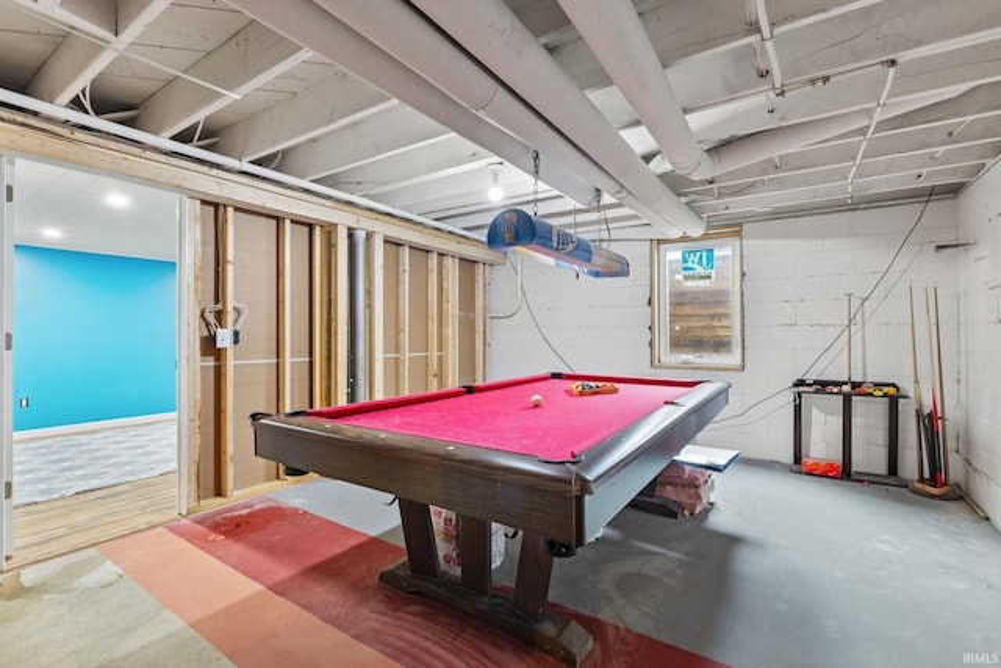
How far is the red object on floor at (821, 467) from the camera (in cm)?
397.6
